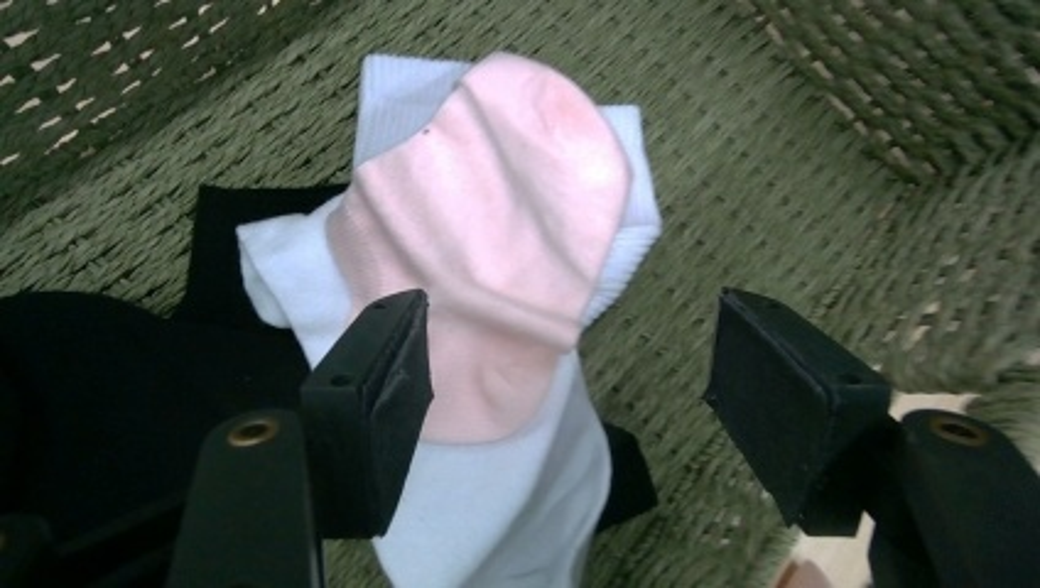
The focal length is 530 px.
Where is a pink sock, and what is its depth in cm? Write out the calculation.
Pixel: (474, 219)
Opposite edges: (399, 145), (574, 344)
Size in pixels = sqrt((574 - 399)**2 + (344 - 145)**2) = 265 px
Real size ~ 7.9 cm
Distance from the camera = focal length * real size / size in pixels = 530 * 7.9 / 265 = 15.8 cm
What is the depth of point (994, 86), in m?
0.21
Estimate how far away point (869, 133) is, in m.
0.27
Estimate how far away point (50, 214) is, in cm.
18.3
